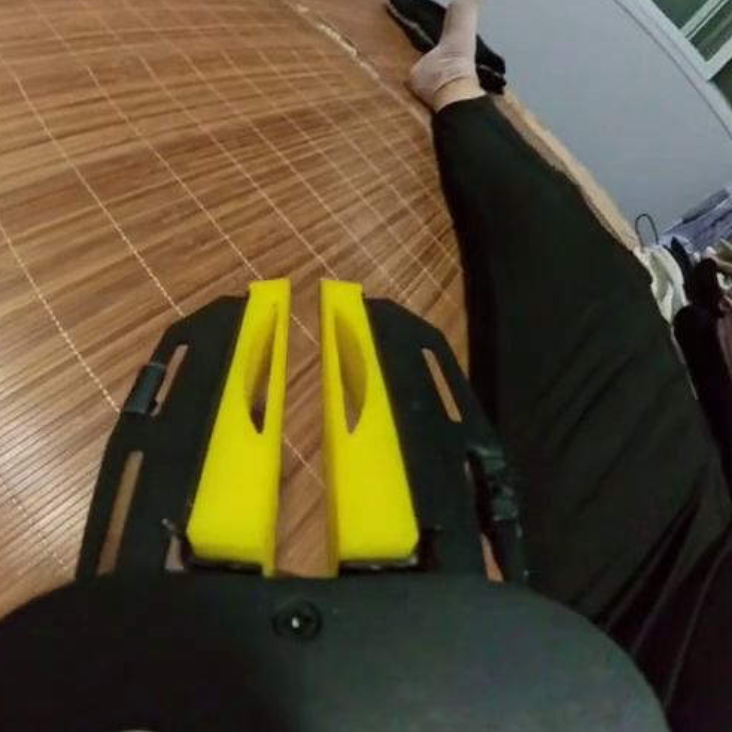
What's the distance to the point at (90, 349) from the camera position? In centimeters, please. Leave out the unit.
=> 23.8
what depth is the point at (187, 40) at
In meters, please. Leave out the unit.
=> 0.418
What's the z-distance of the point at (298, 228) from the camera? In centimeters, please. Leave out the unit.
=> 40.5
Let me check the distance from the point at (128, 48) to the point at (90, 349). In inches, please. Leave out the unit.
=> 15.7
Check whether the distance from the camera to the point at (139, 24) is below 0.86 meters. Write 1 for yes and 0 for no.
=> 1
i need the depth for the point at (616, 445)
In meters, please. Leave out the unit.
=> 0.348
